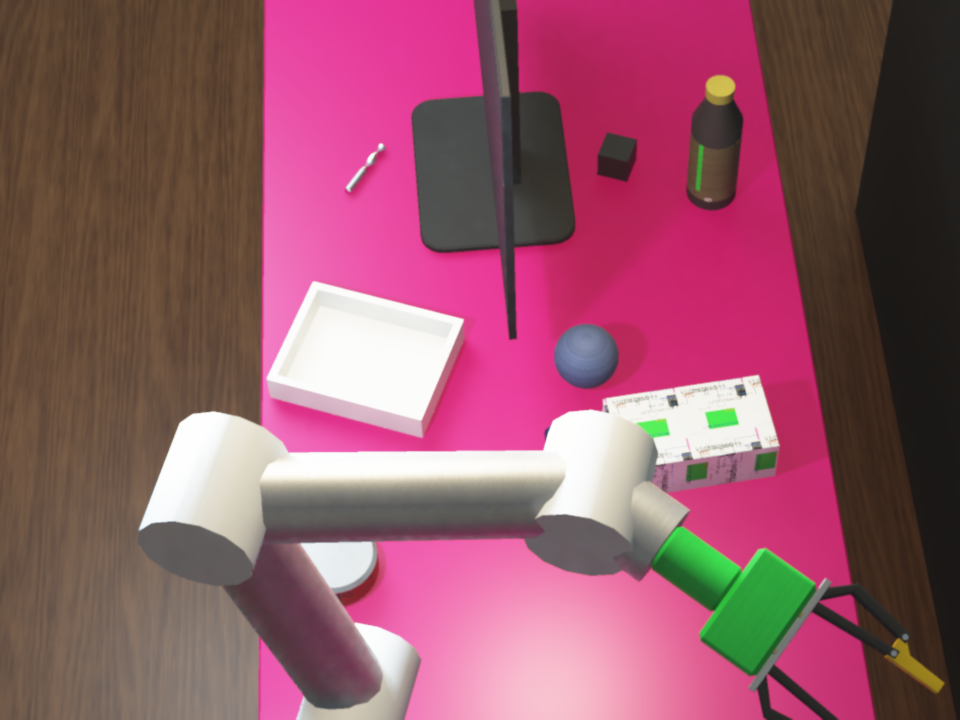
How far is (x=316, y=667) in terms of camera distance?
170.8cm

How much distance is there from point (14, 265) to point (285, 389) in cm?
113.8

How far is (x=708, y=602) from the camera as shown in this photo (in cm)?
163.1

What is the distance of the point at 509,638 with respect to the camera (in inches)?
80.63

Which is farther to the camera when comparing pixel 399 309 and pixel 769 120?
pixel 769 120

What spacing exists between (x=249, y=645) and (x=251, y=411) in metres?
0.374

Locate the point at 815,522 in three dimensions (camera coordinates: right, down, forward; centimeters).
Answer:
(33.1, 16.0, 211.3)

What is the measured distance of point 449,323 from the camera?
222.9 cm

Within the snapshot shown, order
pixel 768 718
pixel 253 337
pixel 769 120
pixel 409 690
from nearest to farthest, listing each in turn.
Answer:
pixel 768 718
pixel 409 690
pixel 769 120
pixel 253 337

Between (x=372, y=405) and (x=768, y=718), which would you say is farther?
(x=372, y=405)

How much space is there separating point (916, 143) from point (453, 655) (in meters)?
1.091

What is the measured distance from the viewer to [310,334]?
7.418 feet

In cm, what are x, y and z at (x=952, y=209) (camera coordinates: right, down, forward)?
(57.1, -18.2, 258.6)

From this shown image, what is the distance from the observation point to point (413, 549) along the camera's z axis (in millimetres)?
2108

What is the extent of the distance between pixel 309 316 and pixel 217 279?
3.120ft

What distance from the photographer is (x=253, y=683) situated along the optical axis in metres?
2.790

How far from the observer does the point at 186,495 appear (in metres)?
1.540
